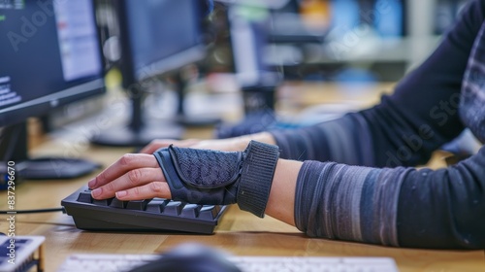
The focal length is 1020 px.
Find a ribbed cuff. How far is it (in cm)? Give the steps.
Location: (257, 177)
Edges: (250, 212), (263, 143)
Apparent size = √((263 − 250)² + (212 − 143)²) = 70 px
True size ≈ 9.1 cm
Distance from the camera = focal length × true size / apparent size = 1020 × 9.1 / 70 = 132.6 cm
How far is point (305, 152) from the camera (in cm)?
161.7
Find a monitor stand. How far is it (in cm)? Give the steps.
Location: (138, 127)
Edges: (93, 136), (179, 126)
Apparent size = √((179 − 93)² + (136 − 126)²) = 87 px
True size ≈ 18.9 cm
Distance from the camera = focal length × true size / apparent size = 1020 × 18.9 / 87 = 221.6 cm
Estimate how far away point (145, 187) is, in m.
1.322
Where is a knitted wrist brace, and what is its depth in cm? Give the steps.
Location: (221, 175)
Edges: (163, 171), (272, 179)
Apparent size = √((272 − 163)² + (179 − 171)²) = 109 px
True size ≈ 14.2 cm
Distance from the camera = focal length × true size / apparent size = 1020 × 14.2 / 109 = 132.9 cm
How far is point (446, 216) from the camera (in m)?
1.265
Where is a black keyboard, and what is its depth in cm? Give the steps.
Location: (141, 215)
Edges: (65, 209), (218, 219)
Apparent size = √((218 − 65)² + (219 − 209)²) = 153 px
True size ≈ 20.2 cm
Distance from the camera = focal length × true size / apparent size = 1020 × 20.2 / 153 = 134.7 cm
